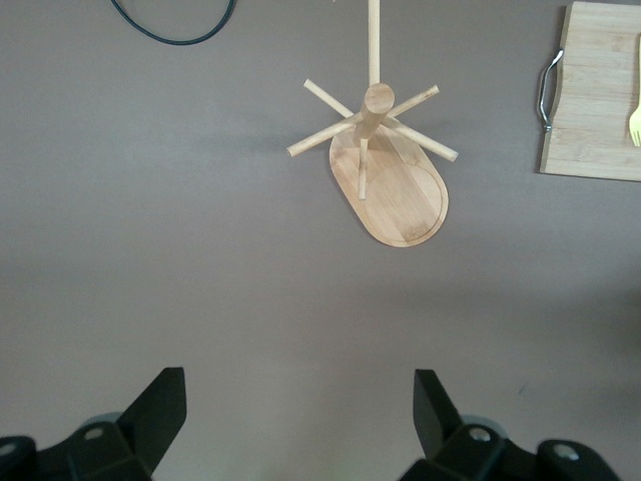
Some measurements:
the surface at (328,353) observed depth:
25.6 inches
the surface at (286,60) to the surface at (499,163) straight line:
14.2 inches
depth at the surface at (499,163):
23.5 inches
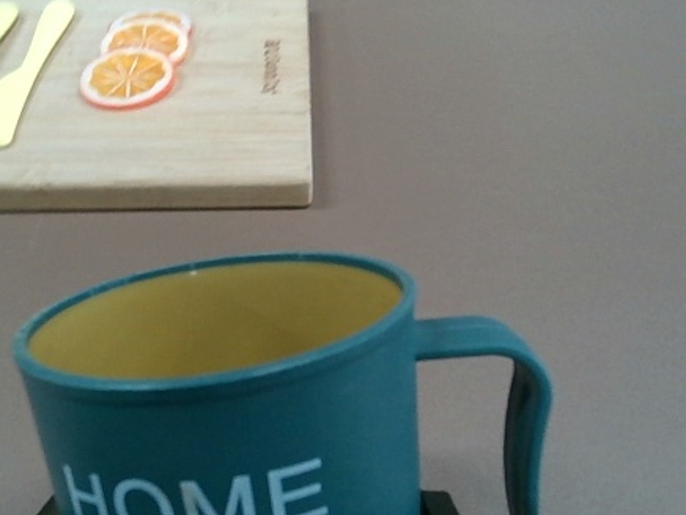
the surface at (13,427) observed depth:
8.6 inches
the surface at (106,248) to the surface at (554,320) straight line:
8.3 inches
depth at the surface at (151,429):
3.6 inches
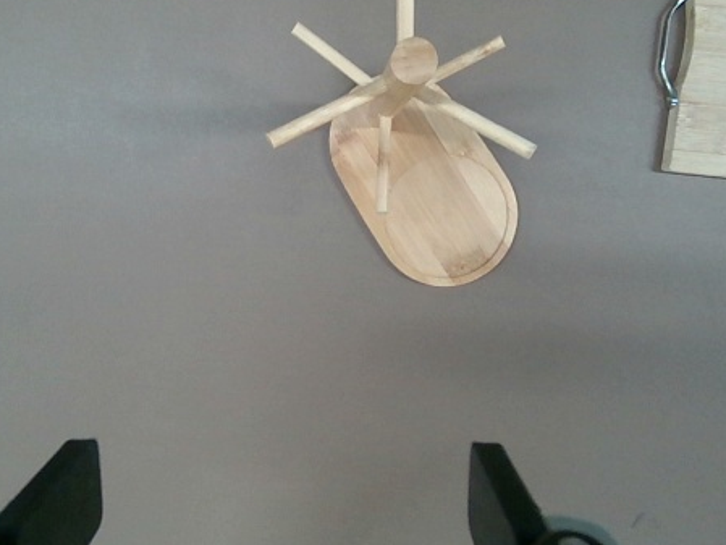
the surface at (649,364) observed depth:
25.7 inches
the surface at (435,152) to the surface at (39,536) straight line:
20.9 inches
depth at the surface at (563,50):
23.8 inches
